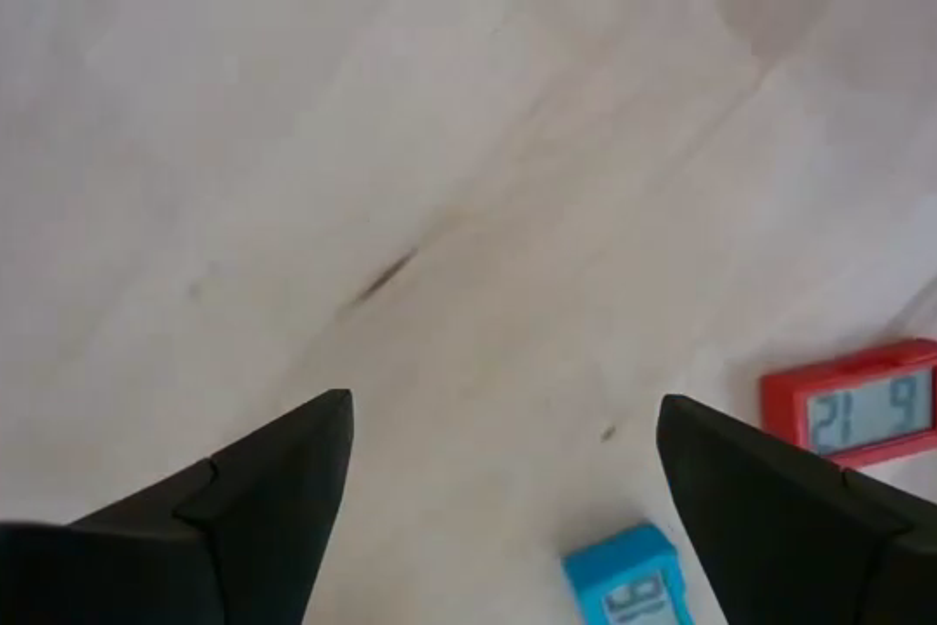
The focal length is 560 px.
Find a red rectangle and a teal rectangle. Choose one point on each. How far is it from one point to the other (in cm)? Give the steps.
Red rectangle: at (866, 403), depth ~ 18.6 cm
Teal rectangle: at (634, 587), depth ~ 18.8 cm
Offset across the image ~ 9.9 cm
Depth offset = 18.8 - 18.6 = 0.2 cm
Straight-line distance = sqrt(offset across the image**2 + depth offset**2) = sqrt(9.9**2 + 0.2**2) = 9.9 cm
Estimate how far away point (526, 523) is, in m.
0.190
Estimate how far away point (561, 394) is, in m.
0.182
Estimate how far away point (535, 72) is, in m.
0.162
